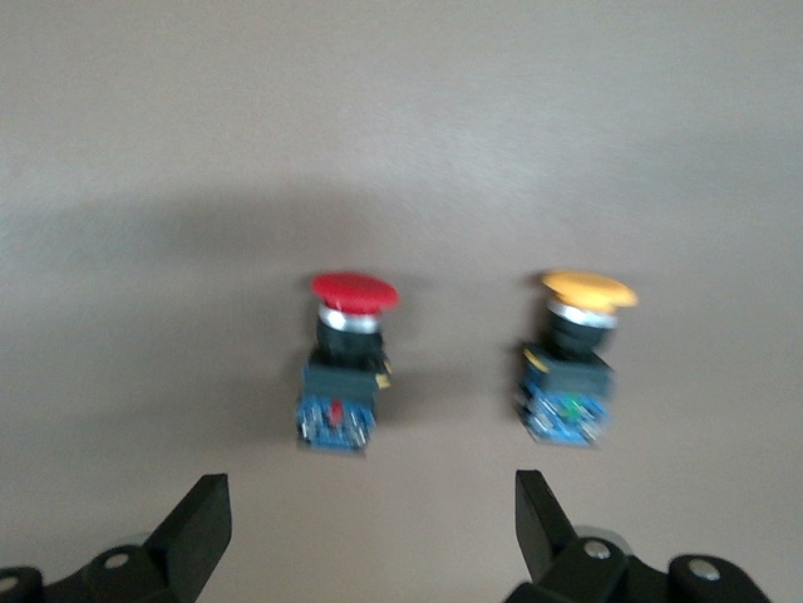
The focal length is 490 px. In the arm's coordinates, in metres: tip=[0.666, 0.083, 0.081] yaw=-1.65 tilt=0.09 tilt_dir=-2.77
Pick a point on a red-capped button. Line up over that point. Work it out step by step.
Red-capped button: at (345, 364)
Spot straight below the gripper: (374, 411)
Gap right in the image ~ -0.012 m
Gap up in the image ~ 0.021 m
Image right, in the arm's axes = (cos(yaw), sin(yaw)) = (cos(-1.65), sin(-1.65)) = (-0.079, -0.997)
Image up, in the arm's axes = (-sin(yaw), cos(yaw)) = (0.997, -0.079)
Move = gap right * image right + gap up * image up = -0.012 * (-0.079, -0.997) + 0.021 * (0.997, -0.079) = (0.022, 0.010) m
Goal = tip + move = (0.666, 0.083) + (0.022, 0.010) = (0.688, 0.093) m
Length of the move = sqrt(0.022**2 + 0.010**2) = 0.024 m
Lined up before the move (within 0.02 m)? 0.024 >= 0.02, so no
